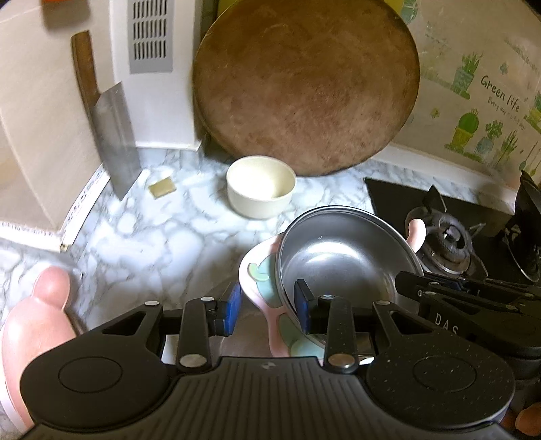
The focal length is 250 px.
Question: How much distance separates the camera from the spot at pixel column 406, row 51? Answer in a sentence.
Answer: The depth is 11.4 inches.

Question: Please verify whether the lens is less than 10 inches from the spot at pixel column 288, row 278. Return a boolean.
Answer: True

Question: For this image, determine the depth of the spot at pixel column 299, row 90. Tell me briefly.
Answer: 14.2 inches from the camera.

